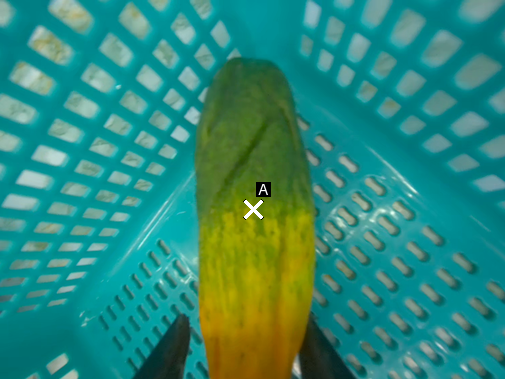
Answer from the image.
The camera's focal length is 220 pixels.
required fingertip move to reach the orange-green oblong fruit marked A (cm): 0 right, 5 up and 0 back
